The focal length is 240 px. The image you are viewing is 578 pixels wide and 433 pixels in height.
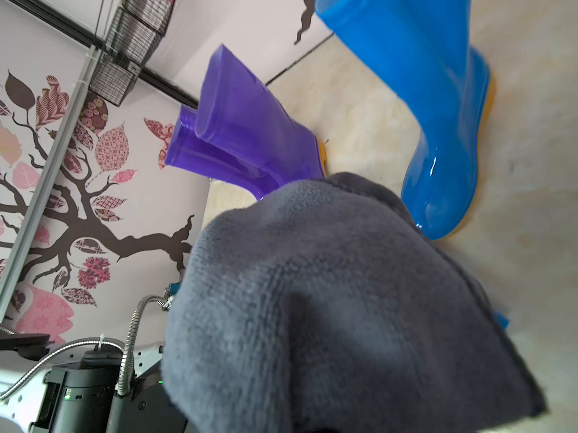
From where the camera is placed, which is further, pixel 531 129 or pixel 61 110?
pixel 61 110

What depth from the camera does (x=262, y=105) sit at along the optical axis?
0.401 metres

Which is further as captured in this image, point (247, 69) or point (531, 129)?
point (247, 69)

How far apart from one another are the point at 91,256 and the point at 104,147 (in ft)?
1.041

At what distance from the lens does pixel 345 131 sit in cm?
51.7

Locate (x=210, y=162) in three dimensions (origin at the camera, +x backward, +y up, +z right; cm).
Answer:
(-46.9, 10.0, -15.8)

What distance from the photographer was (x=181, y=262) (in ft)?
2.875

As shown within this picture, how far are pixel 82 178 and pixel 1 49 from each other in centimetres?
35.2

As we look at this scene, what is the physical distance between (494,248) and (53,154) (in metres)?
0.969

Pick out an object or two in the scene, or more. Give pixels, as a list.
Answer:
- cloth (331, 300)

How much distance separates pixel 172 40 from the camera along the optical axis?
0.731 metres

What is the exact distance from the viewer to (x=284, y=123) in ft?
1.473

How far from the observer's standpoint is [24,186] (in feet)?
1.948

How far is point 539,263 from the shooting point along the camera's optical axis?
0.915ft

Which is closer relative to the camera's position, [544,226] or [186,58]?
[544,226]

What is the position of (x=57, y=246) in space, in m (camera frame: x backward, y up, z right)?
(-0.633, -0.078, -0.638)

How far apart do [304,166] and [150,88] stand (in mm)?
746

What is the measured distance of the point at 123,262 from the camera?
74.4 centimetres
